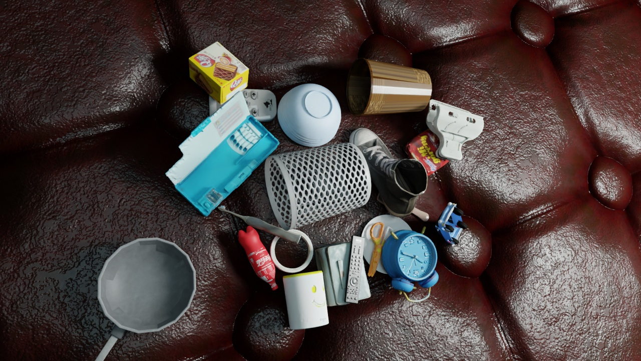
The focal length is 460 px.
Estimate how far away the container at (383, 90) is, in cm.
108.8
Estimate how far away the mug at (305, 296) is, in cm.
93.7
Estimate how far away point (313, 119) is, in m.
1.00
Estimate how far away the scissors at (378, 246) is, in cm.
102.6
